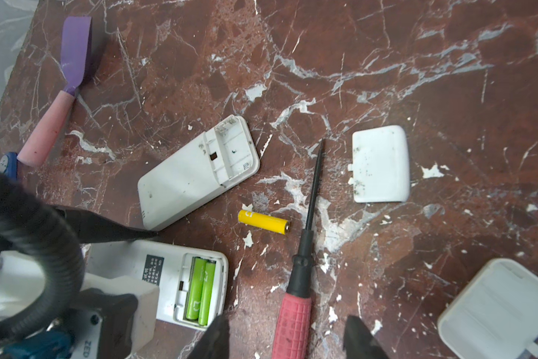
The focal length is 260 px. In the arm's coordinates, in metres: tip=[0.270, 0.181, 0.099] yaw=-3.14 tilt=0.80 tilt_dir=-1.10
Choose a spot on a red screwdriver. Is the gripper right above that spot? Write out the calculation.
Red screwdriver: at (291, 330)
Going straight down, the gripper lands at: (337, 289)
Gap right in the image ≈ -0.027 m
Gap up in the image ≈ -0.022 m
Image right, in the arm's axes = (cos(yaw), sin(yaw)) = (cos(-3.14), sin(-3.14)) = (-1.000, -0.002)
Image up, in the arm's axes = (-sin(yaw), cos(yaw)) = (0.002, -1.000)
Move = gap right · image right + gap up · image up = -0.027 · (-1.000, -0.002) + (-0.022) · (0.002, -1.000) = (0.027, 0.022) m
Target = tip + move = (0.270, 0.181) + (0.027, 0.022) = (0.297, 0.203) m
Distance to move = √(0.027² + 0.022²) = 0.035 m
Lined up (within 0.02 m)? 0.035 ≥ 0.02, so no
